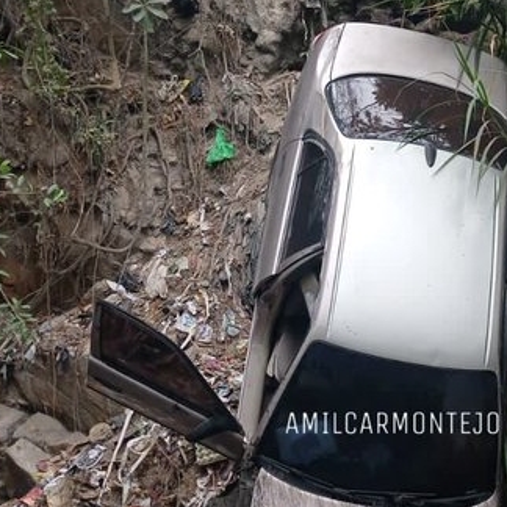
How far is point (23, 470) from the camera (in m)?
6.055
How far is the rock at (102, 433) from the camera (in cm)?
582.8
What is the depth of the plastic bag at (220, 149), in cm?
731.6
